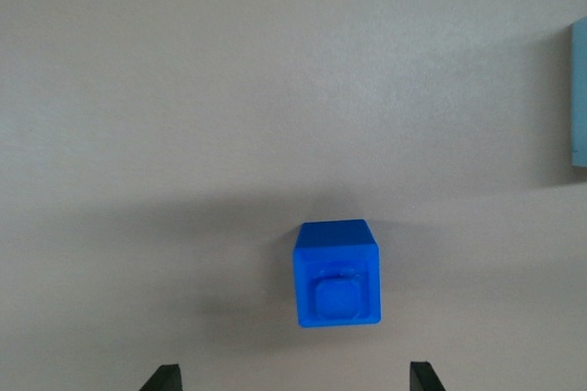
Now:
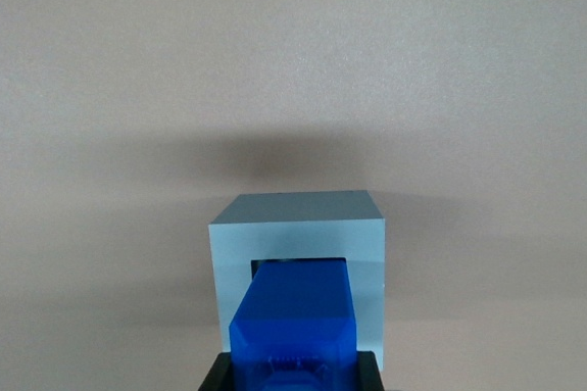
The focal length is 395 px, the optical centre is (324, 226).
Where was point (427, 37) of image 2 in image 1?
out of view
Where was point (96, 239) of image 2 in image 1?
[408, 97]
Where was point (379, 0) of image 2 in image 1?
out of view
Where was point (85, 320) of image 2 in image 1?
[386, 198]
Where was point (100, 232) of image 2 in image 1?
[413, 88]
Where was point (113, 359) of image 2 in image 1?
[414, 246]
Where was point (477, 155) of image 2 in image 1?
out of view
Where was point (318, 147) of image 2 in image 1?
out of view
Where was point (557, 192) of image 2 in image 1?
out of view
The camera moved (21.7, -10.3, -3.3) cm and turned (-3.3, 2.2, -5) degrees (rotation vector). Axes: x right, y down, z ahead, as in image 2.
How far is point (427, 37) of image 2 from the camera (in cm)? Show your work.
Same point in image 1: out of view, so can't triangulate
Estimated depth ≈ 25.3 cm
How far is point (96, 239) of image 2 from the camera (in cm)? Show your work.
Same point in image 1: (408, 97)
Lens distortion: small
Corrected for the turn = (408, 97) rotated by (3.3, -2.2, 5) degrees = (406, 80)
Parallax in x = 406 - 96 = 310 px
Pixels from centre = 406 - 324 = 82 px
Depth = (focal length × move right - pixels from centre × move ahead) / parallax = (395 × 21.7 - 82 × (-3.3)) / 310 = (8571.5 - (-270.6)) / 310 = 8842.1 / 310 = 28.5 cm
